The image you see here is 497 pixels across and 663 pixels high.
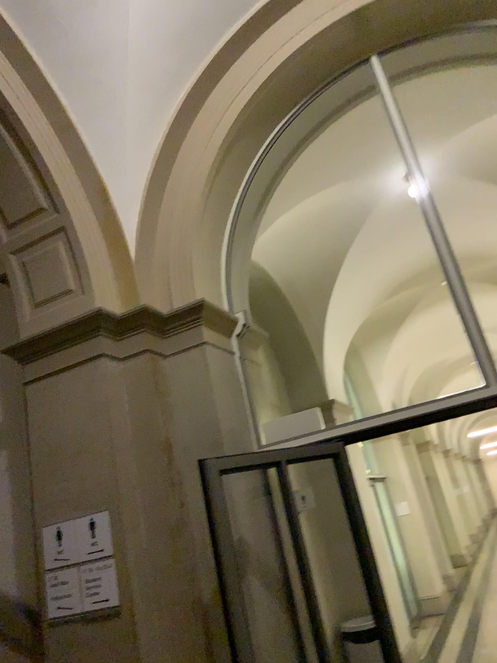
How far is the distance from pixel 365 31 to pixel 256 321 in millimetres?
1946

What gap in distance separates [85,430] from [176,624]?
1.02m

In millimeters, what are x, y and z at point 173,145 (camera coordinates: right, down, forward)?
(-449, -1091, 3354)

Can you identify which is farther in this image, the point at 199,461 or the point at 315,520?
the point at 199,461

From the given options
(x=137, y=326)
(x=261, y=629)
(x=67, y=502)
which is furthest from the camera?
(x=137, y=326)

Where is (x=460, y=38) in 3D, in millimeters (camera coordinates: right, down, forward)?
(1323, -1770, 3418)

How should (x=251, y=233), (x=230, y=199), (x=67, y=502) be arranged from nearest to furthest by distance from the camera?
1. (x=67, y=502)
2. (x=230, y=199)
3. (x=251, y=233)

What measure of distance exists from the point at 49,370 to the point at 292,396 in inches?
60.0

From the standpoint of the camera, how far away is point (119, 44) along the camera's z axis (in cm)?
295

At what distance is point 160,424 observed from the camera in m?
2.92

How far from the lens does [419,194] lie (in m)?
3.13

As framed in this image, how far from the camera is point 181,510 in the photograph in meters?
2.76

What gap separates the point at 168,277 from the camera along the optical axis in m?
3.18

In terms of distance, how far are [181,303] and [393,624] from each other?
76.0 inches

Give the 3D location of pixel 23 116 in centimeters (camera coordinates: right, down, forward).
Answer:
(-122, -113, 300)

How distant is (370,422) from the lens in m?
2.92

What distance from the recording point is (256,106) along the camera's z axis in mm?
3391

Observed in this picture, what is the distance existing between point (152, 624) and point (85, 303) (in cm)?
167

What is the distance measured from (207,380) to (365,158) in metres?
2.95

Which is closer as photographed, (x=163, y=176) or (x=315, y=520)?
(x=315, y=520)

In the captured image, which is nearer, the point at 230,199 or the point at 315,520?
the point at 315,520

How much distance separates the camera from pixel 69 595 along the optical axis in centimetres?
265

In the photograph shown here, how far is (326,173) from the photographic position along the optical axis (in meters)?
4.96
